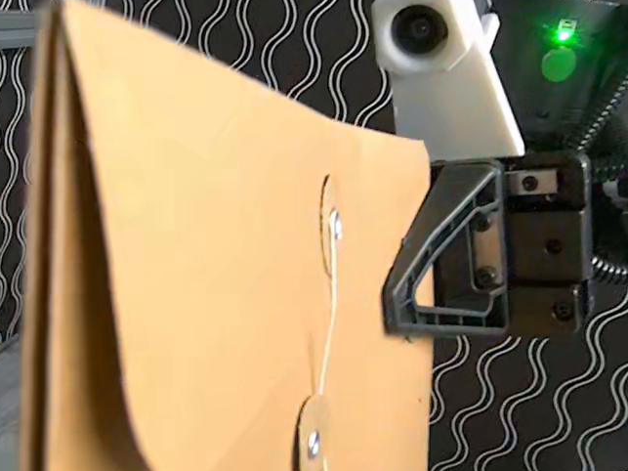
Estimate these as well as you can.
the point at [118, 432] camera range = 7 centimeters
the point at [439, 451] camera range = 84 centimeters
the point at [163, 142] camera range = 7 centimeters
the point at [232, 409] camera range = 9 centimeters
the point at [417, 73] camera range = 27 centimeters
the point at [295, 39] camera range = 75 centimeters
